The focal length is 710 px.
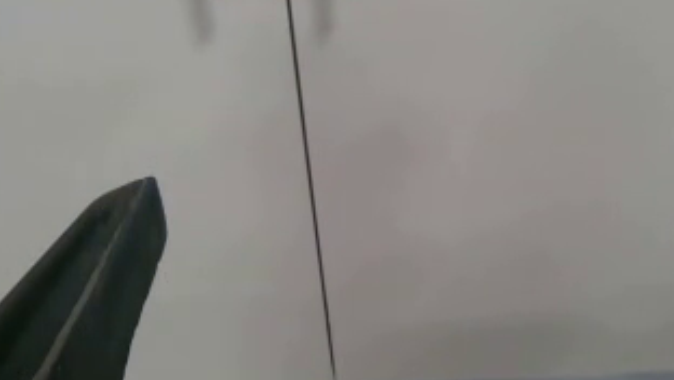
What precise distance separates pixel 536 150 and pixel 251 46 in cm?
22.6

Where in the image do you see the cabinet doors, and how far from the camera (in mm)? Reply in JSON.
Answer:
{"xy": [305, 158], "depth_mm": 541}

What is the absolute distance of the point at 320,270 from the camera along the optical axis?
2.027ft

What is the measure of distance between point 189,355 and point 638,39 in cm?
49.2

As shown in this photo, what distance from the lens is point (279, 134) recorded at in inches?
20.81

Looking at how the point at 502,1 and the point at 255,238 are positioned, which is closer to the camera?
the point at 502,1

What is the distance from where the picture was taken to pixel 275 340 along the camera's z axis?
67.7cm

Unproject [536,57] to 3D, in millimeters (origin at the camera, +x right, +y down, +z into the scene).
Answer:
(138, -91, 486)

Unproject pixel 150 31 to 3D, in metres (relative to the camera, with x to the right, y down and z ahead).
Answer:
(-0.123, -0.103, 0.477)

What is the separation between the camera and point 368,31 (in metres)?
0.476

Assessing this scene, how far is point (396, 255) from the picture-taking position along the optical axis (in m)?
0.605

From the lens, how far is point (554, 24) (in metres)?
0.471

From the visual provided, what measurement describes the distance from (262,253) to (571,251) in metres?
0.268

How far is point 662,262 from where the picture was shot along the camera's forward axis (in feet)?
2.000

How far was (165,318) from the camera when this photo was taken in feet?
2.157

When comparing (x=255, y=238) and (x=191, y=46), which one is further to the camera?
(x=255, y=238)

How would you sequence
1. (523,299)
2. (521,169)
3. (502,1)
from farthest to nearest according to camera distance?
(523,299) > (521,169) > (502,1)

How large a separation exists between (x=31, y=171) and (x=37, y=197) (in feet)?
0.087
